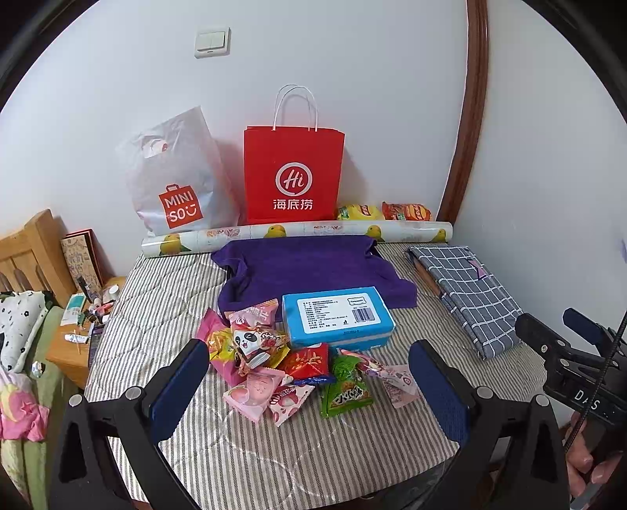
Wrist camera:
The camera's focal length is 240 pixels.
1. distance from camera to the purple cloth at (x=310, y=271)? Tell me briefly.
The purple cloth at (x=310, y=271) sits about 512 millimetres away.
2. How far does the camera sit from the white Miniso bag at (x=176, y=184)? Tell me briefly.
Around 441 millimetres.
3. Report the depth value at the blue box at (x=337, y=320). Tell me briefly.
It's roughly 336 millimetres from the lens.
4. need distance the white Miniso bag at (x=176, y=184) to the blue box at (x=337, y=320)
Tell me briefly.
Roughly 429 millimetres in a straight line.
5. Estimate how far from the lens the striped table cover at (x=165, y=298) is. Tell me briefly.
The depth is 413 millimetres.
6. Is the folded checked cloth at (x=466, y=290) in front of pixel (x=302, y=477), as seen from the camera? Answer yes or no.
no
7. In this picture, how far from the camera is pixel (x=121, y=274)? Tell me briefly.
Approximately 694 millimetres.
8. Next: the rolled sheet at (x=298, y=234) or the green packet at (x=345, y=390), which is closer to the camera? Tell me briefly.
the green packet
